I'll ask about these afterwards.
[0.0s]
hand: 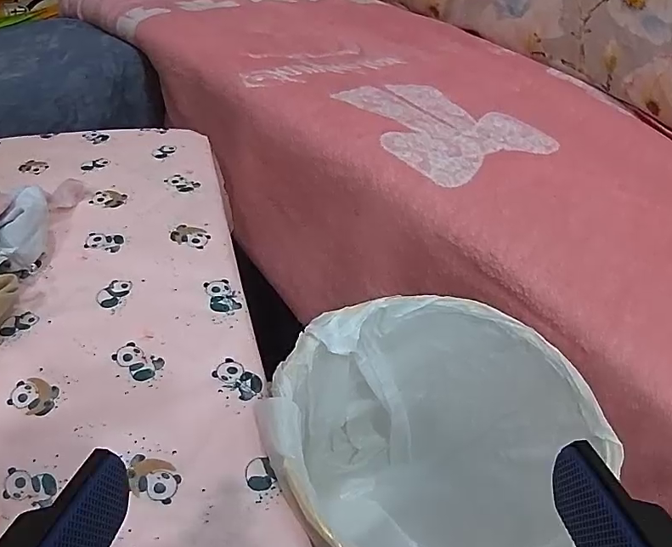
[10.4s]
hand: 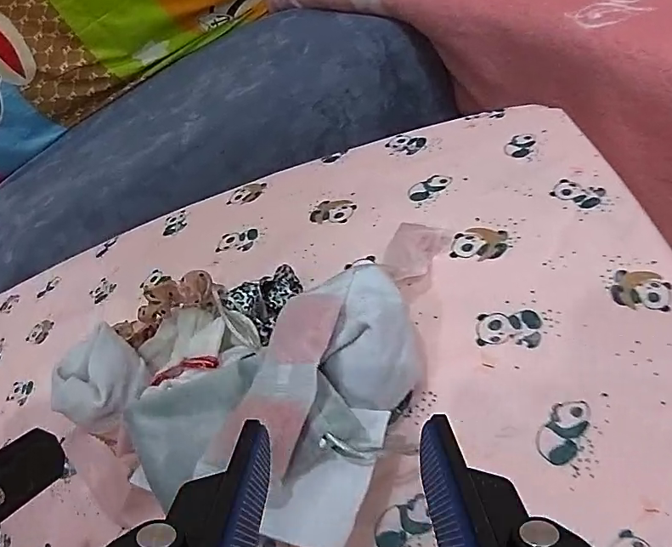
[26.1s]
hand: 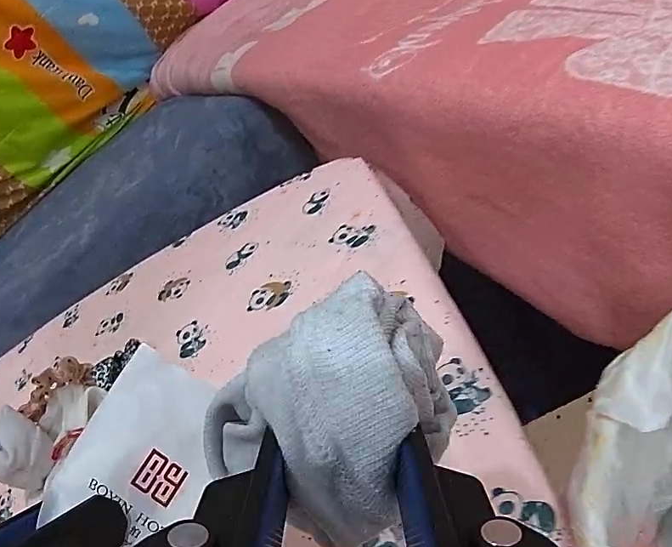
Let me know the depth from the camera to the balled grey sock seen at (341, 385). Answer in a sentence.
Measured from the camera, the balled grey sock seen at (341, 385) is 10.1 centimetres away.
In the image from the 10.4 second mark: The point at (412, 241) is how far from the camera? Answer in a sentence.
Relative to the camera, the point at (412, 241) sits at a depth of 31.1 centimetres.
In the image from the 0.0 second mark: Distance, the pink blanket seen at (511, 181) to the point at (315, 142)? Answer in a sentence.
The 3D distance between the pink blanket seen at (511, 181) and the point at (315, 142) comes to 21.3 centimetres.
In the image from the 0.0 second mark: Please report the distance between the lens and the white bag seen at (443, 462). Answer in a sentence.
The scene depth at the white bag seen at (443, 462) is 49.9 centimetres.
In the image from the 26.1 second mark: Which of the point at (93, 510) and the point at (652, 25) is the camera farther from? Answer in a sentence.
In terms of distance to the camera, between the point at (93, 510) and the point at (652, 25) the larger belongs to the point at (652, 25).
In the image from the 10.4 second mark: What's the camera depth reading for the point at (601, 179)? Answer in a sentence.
Measured from the camera, the point at (601, 179) is 31.2 centimetres away.
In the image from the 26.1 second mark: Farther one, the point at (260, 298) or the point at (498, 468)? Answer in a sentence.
Between the point at (260, 298) and the point at (498, 468), the greater distance from the camera belongs to the point at (260, 298).
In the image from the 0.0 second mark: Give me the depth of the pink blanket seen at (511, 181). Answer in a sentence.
The pink blanket seen at (511, 181) has a depth from the camera of 54.2 centimetres.
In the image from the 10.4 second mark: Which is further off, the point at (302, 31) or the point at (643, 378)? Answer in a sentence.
In terms of distance to the camera, between the point at (302, 31) and the point at (643, 378) the larger belongs to the point at (302, 31).
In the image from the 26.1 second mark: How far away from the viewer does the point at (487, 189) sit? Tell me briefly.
The point at (487, 189) sits 45.4 centimetres from the camera.
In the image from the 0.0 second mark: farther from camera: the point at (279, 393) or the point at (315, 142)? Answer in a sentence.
Between the point at (279, 393) and the point at (315, 142), the more distant from the lens is the point at (315, 142).
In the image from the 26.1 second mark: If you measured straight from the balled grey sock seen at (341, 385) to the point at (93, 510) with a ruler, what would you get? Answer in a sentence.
As the crow flies, the balled grey sock seen at (341, 385) to the point at (93, 510) is 9.3 centimetres.
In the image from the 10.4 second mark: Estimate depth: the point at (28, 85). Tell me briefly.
The scene depth at the point at (28, 85) is 74.6 centimetres.
